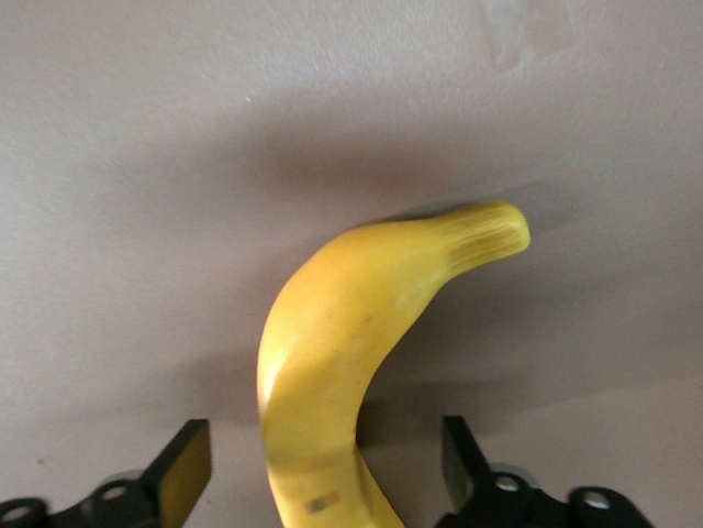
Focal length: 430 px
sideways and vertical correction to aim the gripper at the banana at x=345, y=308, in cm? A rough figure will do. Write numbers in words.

right by one centimetre and up by five centimetres

